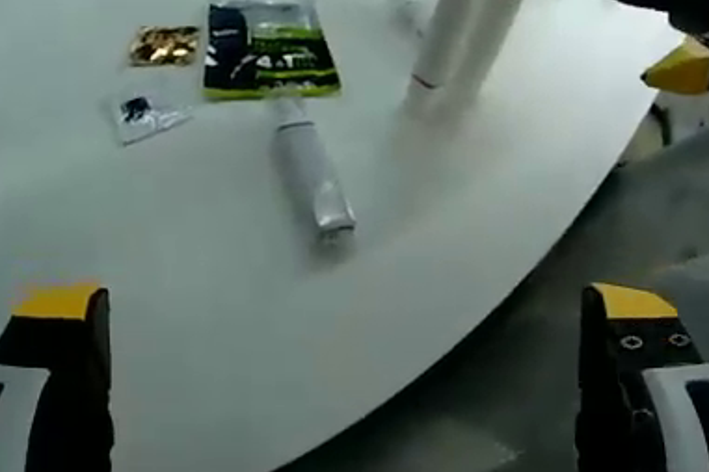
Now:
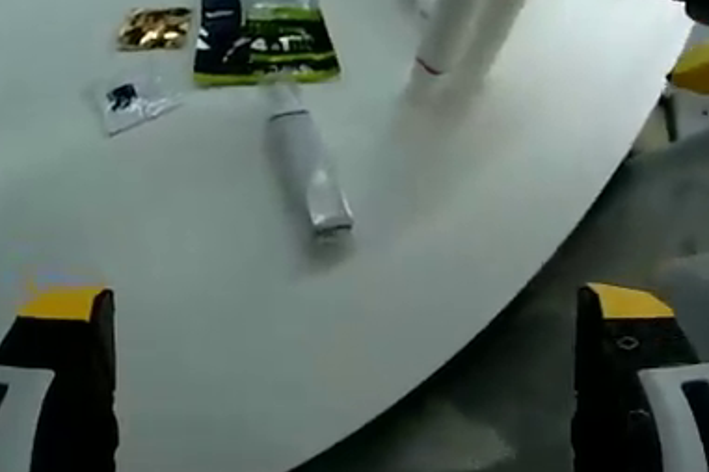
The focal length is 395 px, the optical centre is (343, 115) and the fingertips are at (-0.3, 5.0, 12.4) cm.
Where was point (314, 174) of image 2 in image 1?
[321, 184]
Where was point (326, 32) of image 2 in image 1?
[327, 50]
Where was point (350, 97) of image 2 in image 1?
[351, 111]
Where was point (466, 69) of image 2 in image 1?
[459, 84]
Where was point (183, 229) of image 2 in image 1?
[194, 233]
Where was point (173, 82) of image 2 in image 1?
[184, 96]
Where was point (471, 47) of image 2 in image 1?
[464, 63]
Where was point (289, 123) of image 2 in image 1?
[294, 134]
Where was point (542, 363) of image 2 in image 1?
[531, 367]
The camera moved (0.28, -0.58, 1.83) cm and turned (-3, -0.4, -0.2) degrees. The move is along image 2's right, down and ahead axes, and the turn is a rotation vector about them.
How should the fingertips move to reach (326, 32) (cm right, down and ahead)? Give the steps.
Match in image 1: (327, 50)
Lens distortion: small
Without the rotation = (327, 50) rotated by (3, 0.4, 0.2) degrees = (330, 29)
Parallax in x = 330 - 326 = 4 px, too small to triangulate
Depth by eye ≈ 35.6 cm
Right of the camera = (x - centre x) × depth / focal length = (326 - 343) × 35.6 / 395 = -1.5 cm
Down from the camera = (y - centre y) × depth / focal length = (32 - 115) × 35.6 / 395 = -7.5 cm
Offset = (right, down, depth) - fingertips = (-1.5, -7.5, 35.6) - (-0.3, 5.0, 12.4) = (-1.2, -12.5, 23.2) cm
Between the fingers? no
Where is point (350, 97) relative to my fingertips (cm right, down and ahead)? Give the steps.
Match in image 1: (351, 111)
Lens distortion: small
Without the rotation = (351, 111) rotated by (3, 0.4, 0.2) degrees = (354, 90)
Parallax in y = 90 - 97 = -7 px, too small to triangulate
Depth by eye ≈ 30.9 cm
Right of the camera = (x - centre x) × depth / focal length = (350 - 343) × 30.9 / 395 = 0.5 cm
Down from the camera = (y - centre y) × depth / focal length = (97 - 115) × 30.9 / 395 = -1.4 cm
Offset = (right, down, depth) - fingertips = (0.5, -1.4, 30.9) - (-0.3, 5.0, 12.4) = (0.8, -6.4, 18.5) cm
Between the fingers? no
